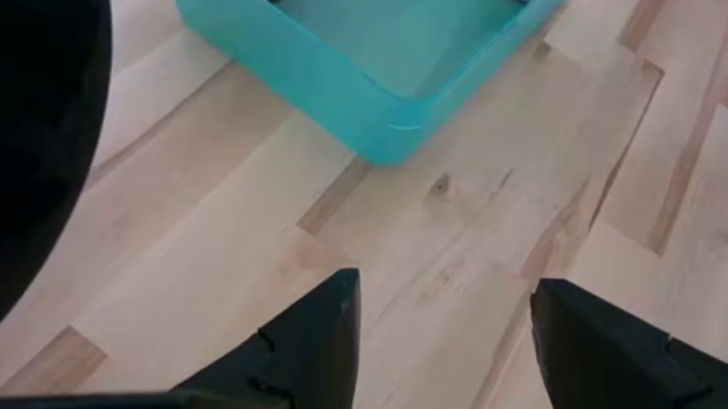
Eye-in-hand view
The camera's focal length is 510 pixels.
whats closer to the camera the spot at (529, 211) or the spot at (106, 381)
spot at (106, 381)
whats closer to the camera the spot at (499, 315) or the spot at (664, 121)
spot at (499, 315)
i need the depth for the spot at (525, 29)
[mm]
318
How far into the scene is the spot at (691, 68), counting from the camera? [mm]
364
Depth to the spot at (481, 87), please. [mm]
323
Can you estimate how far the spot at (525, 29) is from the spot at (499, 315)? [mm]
185
